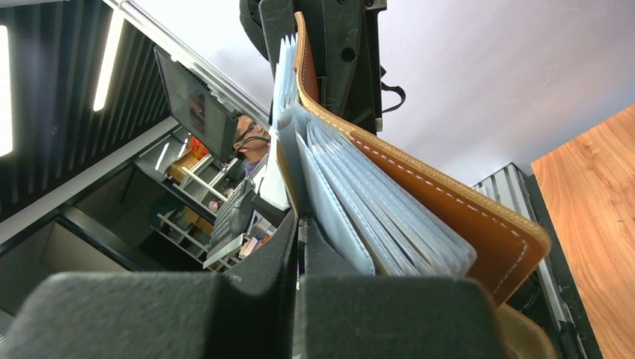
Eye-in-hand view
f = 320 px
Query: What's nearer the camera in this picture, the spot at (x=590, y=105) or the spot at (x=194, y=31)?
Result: the spot at (x=590, y=105)
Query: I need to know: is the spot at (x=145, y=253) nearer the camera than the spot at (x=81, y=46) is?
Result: no
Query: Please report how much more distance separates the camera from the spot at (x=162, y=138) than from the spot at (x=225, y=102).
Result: 150.3 inches
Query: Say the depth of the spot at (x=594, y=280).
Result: 15.0 inches
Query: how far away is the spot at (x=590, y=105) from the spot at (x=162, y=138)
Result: 190.1 inches
